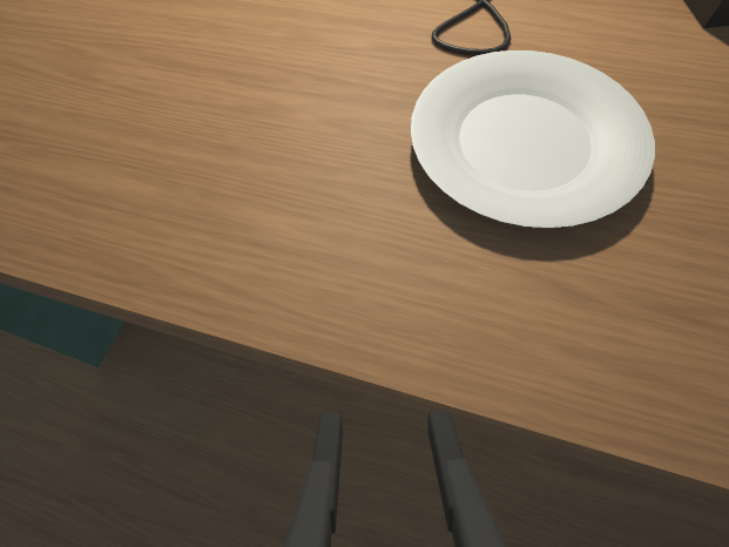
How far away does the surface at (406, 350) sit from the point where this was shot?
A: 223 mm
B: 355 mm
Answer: A: 223 mm
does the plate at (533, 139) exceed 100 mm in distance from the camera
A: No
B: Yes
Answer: B: Yes
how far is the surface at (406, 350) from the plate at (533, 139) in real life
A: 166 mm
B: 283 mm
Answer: A: 166 mm
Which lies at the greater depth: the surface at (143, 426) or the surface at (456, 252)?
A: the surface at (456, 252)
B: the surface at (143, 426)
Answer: B: the surface at (143, 426)
